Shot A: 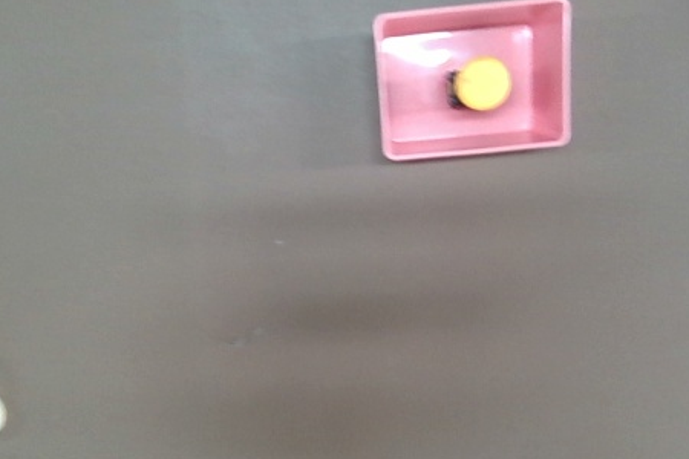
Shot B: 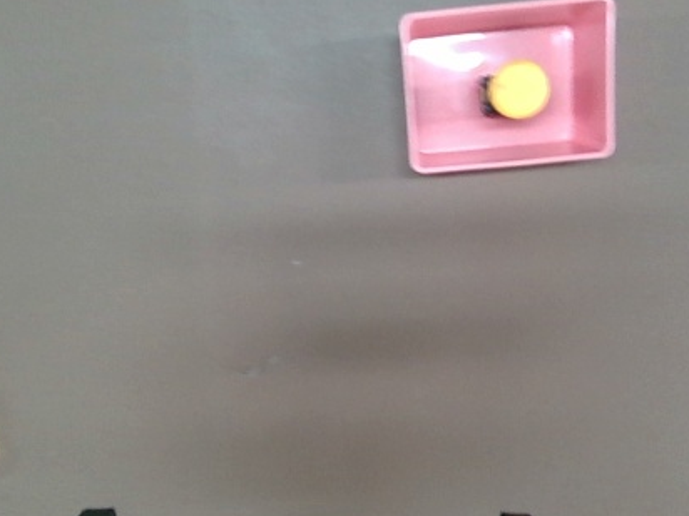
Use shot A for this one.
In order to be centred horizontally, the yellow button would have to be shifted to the left.
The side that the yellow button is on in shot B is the right.
